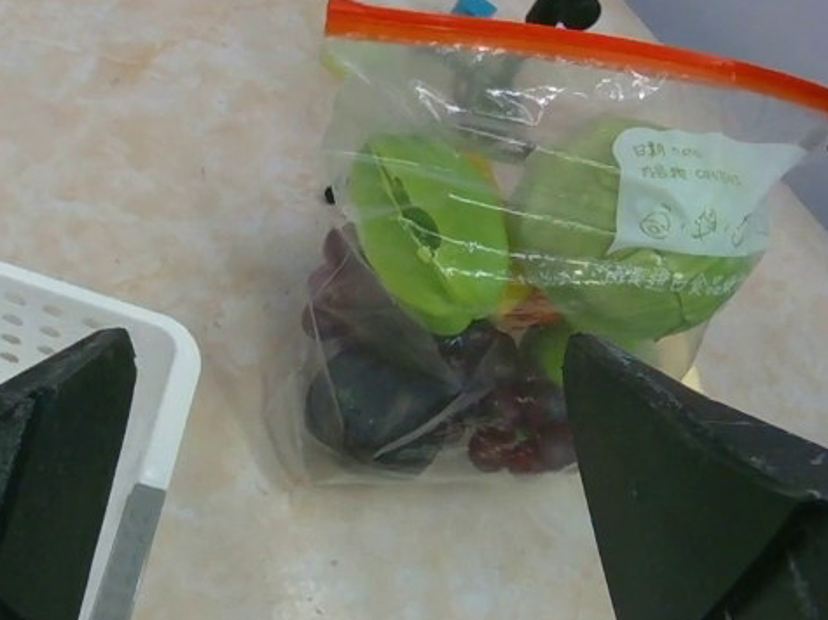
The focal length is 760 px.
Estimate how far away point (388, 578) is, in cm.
35.2
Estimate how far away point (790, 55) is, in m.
0.710
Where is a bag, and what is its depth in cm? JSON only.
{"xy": [559, 159], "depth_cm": 28.5}
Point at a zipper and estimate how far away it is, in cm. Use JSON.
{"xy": [358, 20], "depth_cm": 28.2}
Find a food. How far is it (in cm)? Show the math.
Position in the image: (430, 220)
Opposite edges: (410, 136), (456, 331)
Size in the image = √((456 − 410)² + (331 − 136)²) = 200 px
Actual size ≈ 7.6 cm
Depth = focal length × actual size ÷ size in the image = 760 × 7.6 ÷ 200 = 28.9 cm
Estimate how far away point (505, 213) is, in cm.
28.1
